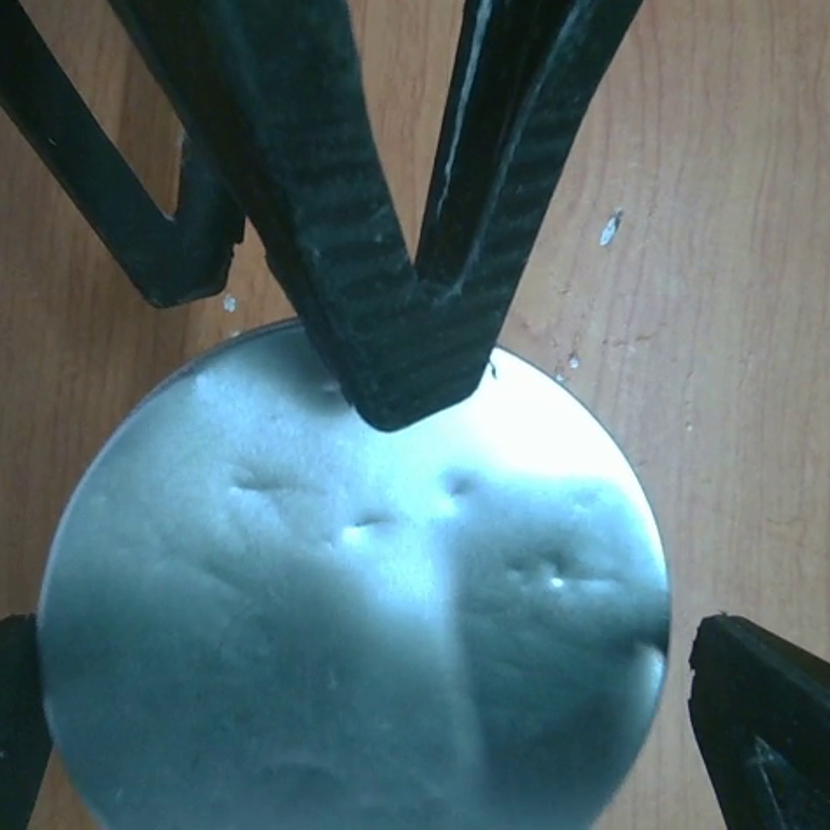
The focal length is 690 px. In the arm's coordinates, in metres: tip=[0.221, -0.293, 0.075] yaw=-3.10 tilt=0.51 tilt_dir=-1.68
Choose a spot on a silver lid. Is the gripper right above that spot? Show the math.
Silver lid: pixel (317, 620)
Going straight down, the gripper lands at: (376, 660)
Offset right in the image ≈ -0.008 m
Offset up in the image ≈ 0.007 m
Image right, in the arm's axes = (cos(yaw), sin(yaw)) = (cos(-3.10), sin(-3.10)) = (-0.999, -0.042)
Image up, in the arm's axes = (-sin(yaw), cos(yaw)) = (0.042, -0.999)
Move = offset right * image right + offset up * image up = -0.008 * (-0.999, -0.042) + 0.007 * (0.042, -0.999) = (0.008, -0.007) m
New position = tip + move = (0.221, -0.293) + (0.008, -0.007) = (0.229, -0.300) m
Length of the move = sqrt(0.008^2 + (-0.007)^2) = 0.011 m
Lined up (within 0.02 m)? 0.011 < 0.02, so yes
